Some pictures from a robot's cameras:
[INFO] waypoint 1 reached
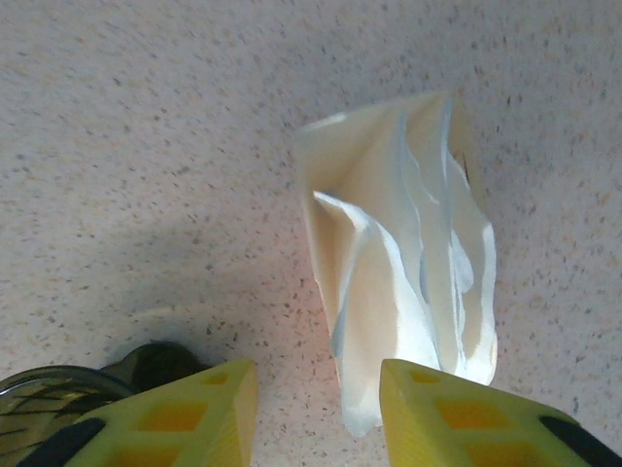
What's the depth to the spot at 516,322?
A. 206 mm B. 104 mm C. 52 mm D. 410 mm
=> A. 206 mm
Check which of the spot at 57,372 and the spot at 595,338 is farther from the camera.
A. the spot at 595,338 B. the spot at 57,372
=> A. the spot at 595,338
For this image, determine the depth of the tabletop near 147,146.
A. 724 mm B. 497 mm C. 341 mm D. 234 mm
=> D. 234 mm
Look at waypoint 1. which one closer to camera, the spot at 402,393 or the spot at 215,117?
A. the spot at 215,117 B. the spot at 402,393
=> B. the spot at 402,393
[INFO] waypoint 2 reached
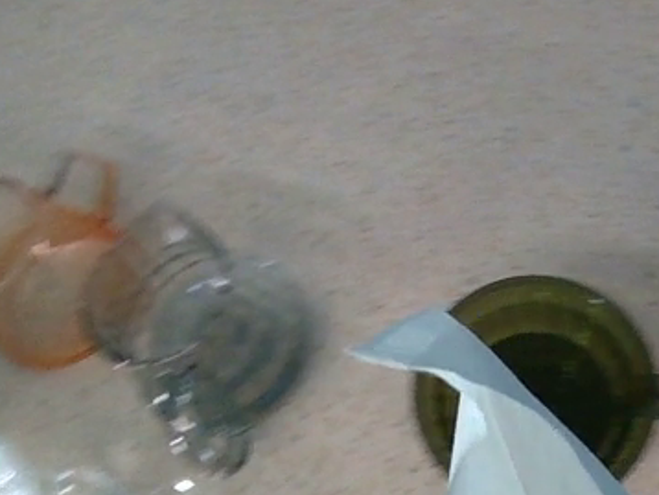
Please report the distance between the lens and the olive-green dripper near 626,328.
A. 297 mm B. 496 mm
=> A. 297 mm
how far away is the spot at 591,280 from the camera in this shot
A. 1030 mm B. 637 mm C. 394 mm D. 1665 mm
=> C. 394 mm
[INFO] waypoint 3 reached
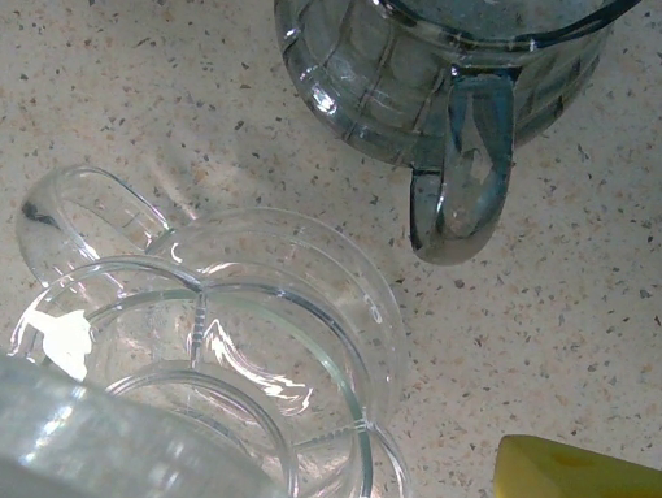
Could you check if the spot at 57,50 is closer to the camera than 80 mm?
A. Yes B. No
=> B. No
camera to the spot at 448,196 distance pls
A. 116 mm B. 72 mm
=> A. 116 mm
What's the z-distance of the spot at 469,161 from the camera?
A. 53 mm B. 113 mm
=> B. 113 mm
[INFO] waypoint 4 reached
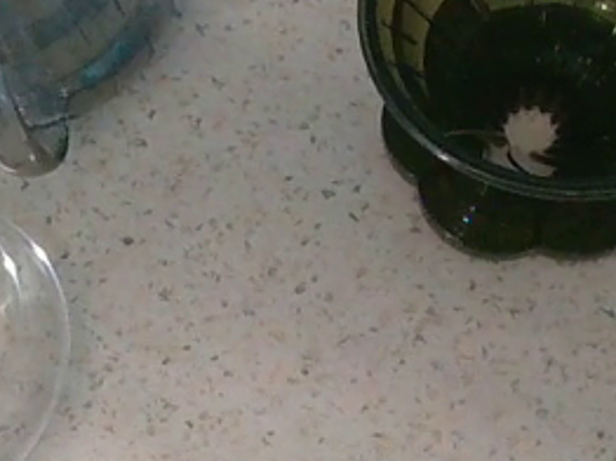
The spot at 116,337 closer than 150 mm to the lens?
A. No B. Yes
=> A. No
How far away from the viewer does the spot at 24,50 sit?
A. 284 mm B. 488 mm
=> A. 284 mm
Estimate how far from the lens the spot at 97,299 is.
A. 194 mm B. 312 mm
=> B. 312 mm
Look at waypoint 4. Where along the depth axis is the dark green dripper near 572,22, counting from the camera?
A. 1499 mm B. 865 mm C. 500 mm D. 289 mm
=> D. 289 mm
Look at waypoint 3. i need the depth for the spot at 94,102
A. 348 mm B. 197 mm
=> B. 197 mm
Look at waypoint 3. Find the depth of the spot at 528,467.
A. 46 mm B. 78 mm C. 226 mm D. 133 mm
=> B. 78 mm
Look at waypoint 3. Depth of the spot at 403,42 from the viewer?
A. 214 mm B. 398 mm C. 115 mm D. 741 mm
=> C. 115 mm
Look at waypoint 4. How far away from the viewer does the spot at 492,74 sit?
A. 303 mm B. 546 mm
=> A. 303 mm
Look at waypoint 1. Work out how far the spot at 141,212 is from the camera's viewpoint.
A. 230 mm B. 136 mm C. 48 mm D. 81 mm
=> A. 230 mm
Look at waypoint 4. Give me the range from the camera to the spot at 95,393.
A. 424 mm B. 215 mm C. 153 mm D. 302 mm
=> D. 302 mm
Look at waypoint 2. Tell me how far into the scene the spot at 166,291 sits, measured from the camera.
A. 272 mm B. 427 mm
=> B. 427 mm
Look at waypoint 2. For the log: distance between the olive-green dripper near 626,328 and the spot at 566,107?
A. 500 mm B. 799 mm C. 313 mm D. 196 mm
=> D. 196 mm
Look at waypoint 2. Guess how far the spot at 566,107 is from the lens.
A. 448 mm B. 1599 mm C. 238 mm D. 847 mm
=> A. 448 mm
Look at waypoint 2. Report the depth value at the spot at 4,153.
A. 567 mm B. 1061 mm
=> A. 567 mm
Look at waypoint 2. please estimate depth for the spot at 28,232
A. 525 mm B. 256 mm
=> A. 525 mm
